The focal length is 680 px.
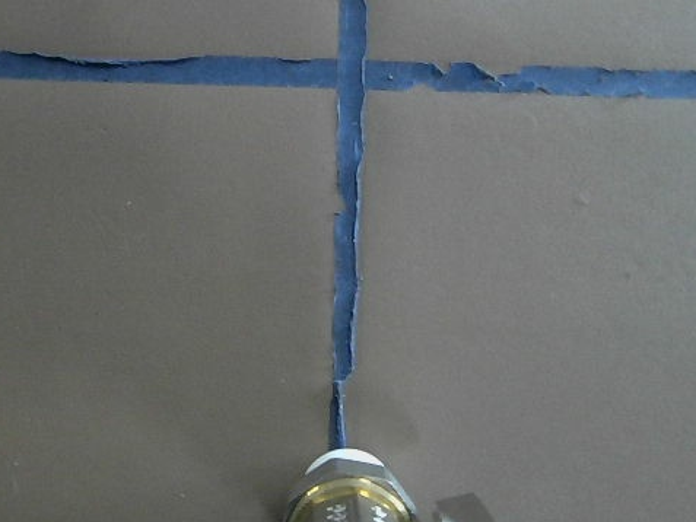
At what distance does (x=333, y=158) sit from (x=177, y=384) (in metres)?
0.094

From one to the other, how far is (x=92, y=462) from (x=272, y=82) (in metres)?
0.143

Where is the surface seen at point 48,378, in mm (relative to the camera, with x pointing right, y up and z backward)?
(-101, -40, -223)

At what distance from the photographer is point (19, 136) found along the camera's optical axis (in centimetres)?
22.4

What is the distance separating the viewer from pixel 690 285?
0.796ft

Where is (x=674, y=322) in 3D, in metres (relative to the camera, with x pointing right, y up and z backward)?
(0.113, -0.022, -0.242)

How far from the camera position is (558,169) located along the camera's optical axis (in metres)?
0.239

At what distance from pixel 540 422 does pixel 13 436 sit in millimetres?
180

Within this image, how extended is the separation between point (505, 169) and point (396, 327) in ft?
0.217

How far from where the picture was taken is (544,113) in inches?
9.42

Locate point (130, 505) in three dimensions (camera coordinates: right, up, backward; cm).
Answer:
(-7.4, -8.3, -22.5)

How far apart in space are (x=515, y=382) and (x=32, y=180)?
178 millimetres

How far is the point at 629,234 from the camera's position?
24.1 cm

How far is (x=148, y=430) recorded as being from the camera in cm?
22.6

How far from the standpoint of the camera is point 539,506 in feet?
0.777

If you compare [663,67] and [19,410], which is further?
[663,67]

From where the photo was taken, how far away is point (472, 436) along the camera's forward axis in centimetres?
23.5

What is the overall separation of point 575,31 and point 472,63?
1.50 inches

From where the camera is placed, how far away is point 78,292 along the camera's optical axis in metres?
0.225
